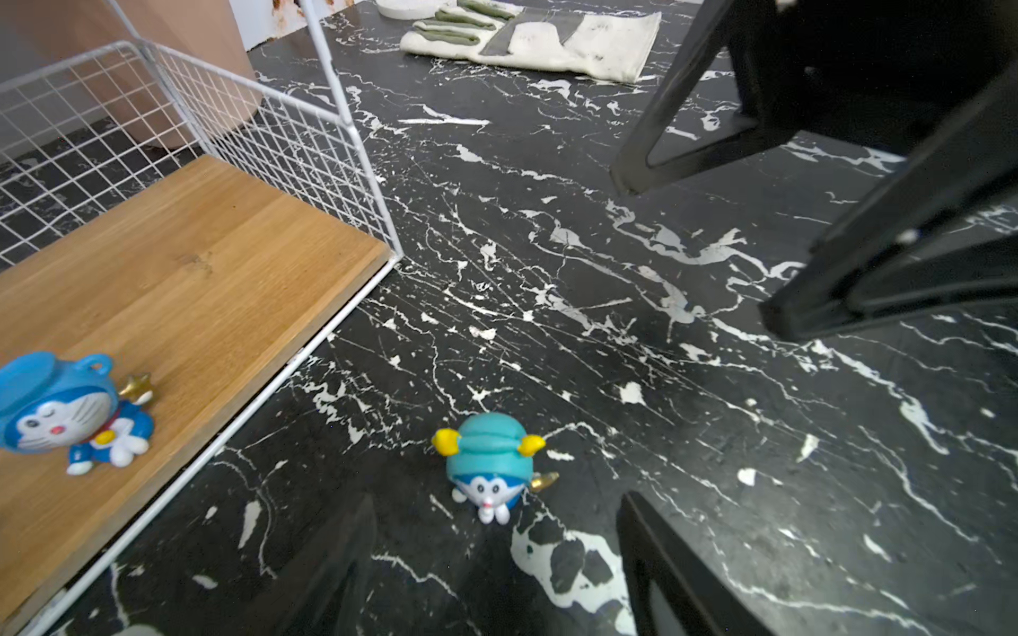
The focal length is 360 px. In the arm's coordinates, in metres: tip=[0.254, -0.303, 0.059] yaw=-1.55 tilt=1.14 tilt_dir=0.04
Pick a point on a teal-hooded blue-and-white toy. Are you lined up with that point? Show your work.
Teal-hooded blue-and-white toy: pixel (489, 451)
Going straight down, the gripper lands at: (503, 539)
Gap right in the picture ~ -0.004 m
Gap up in the picture ~ 0.020 m
Picture right, in the arm's axes = (cos(yaw), sin(yaw)) = (cos(-1.55), sin(-1.55)) = (0.021, -1.000)
Picture up, in the arm's axes = (-sin(yaw), cos(yaw)) = (1.000, 0.021)
Move = gap right * picture right + gap up * picture up = -0.004 * (0.021, -1.000) + 0.020 * (1.000, 0.021) = (0.020, 0.004) m
New position = tip + move = (0.254, -0.303) + (0.020, 0.004) = (0.274, -0.299) m
Length of the move = sqrt(0.020**2 + 0.004**2) = 0.02040 m
Lined up (within 0.02 m)? 0.02040 >= 0.02, so no
